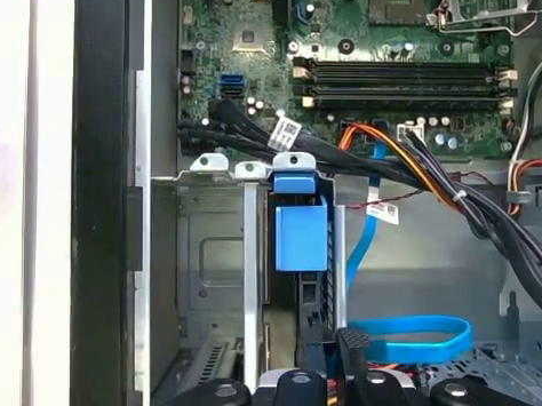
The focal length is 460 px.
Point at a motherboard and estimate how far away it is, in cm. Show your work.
Position in the image: (320, 22)
Opposite edges: (181, 22), (508, 26)
Size in pixels = √((508 − 181)² + (26 − 22)²) = 327 px
True size ≈ 23.7 cm
Distance = focal length × true size / size in pixels = 460 × 23.7 / 327 = 33.3 cm
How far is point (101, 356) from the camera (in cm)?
16.2
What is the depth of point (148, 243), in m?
0.172
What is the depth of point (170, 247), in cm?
31.0
